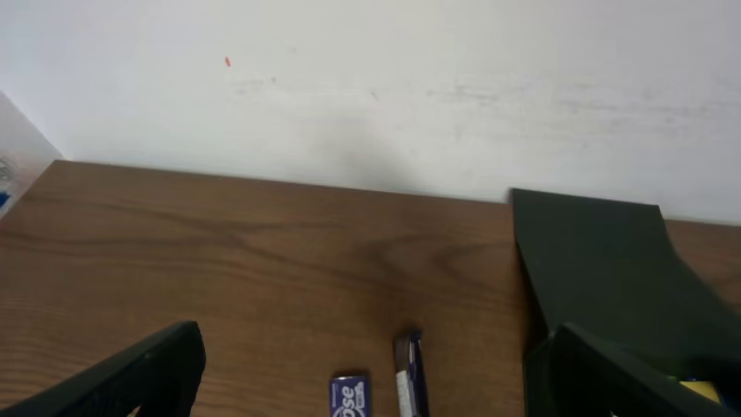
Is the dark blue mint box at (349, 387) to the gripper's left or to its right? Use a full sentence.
For alignment with the dark blue mint box at (349, 387), the direction of travel is left.
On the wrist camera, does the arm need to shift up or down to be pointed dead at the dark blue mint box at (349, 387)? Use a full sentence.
To line up on the dark blue mint box at (349, 387), the camera view shows the gripper should go down.
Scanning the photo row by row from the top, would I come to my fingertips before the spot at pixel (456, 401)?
Yes.
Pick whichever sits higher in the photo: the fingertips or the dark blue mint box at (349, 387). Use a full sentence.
The fingertips are higher in the photo.
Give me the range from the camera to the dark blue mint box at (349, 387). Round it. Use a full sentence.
Along the camera's viewing axis, the dark blue mint box at (349, 387) is 14 in out.
